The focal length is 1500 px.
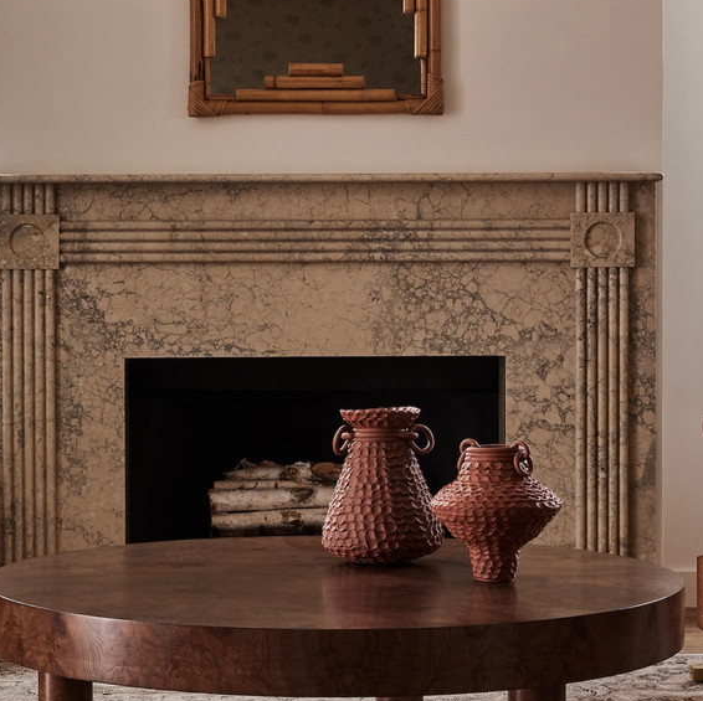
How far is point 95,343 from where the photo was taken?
3.94m

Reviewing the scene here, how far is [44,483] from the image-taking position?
3.92 m

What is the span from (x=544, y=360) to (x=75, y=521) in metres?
1.31

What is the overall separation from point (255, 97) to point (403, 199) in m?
0.47

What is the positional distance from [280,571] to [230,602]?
29 centimetres

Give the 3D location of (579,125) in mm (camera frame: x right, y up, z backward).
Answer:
(605, 597, -3954)

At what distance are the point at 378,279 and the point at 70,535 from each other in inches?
41.4

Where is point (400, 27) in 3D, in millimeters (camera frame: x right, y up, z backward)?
(130, 855, -3927)

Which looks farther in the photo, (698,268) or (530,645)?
(698,268)

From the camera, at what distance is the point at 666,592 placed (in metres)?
2.17

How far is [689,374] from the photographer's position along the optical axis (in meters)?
4.61

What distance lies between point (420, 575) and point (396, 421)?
240mm

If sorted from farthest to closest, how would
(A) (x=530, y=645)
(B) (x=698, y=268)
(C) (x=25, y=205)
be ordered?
(B) (x=698, y=268)
(C) (x=25, y=205)
(A) (x=530, y=645)

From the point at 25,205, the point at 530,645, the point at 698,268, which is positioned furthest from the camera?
the point at 698,268

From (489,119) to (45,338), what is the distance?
130cm

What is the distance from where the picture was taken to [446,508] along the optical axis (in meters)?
2.23

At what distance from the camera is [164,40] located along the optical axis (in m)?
3.90

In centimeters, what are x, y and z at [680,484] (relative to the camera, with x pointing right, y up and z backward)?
(101, -41, -465)

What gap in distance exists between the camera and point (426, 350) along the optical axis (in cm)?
397

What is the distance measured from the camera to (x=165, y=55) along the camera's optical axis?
3.90 metres

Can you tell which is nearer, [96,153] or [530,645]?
[530,645]

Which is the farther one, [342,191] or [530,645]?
[342,191]

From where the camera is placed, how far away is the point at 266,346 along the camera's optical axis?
3.95 meters
